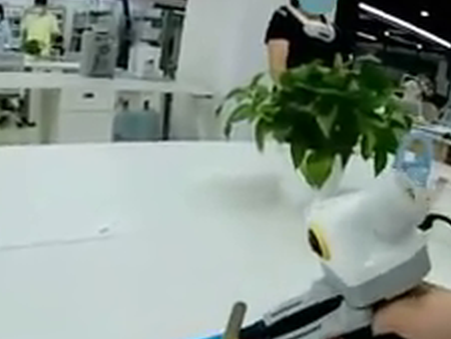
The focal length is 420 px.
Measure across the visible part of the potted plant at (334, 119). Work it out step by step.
Actual size ≈ 33.4 cm
Opposite edges: (255, 140), (404, 102)
Size in the image = sqrt((404 - 255)^2 + (140 - 102)^2) = 154 px
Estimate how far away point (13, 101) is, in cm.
436.5
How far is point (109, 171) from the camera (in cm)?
93.5
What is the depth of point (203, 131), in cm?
332.7
